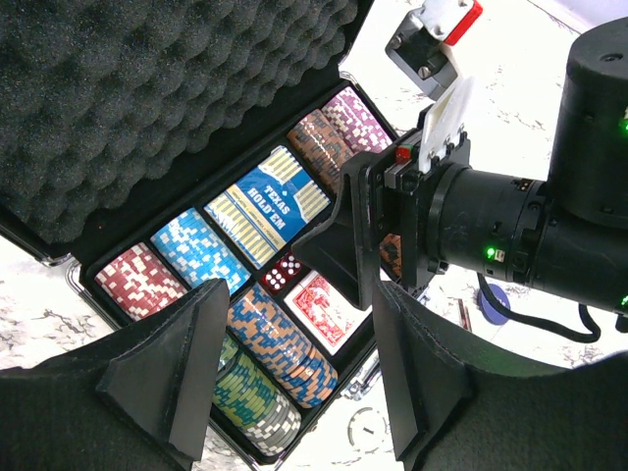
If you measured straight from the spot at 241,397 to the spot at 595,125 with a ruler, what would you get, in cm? 25.2 centimeters
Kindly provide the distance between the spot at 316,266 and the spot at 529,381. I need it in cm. 23.0 centimeters
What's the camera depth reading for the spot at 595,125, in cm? 13.3 centimeters
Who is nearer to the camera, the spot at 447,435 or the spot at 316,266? The spot at 447,435
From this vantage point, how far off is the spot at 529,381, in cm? 4.2 centimeters
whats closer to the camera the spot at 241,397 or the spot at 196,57 The spot at 196,57
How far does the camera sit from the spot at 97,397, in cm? 6.1 centimeters
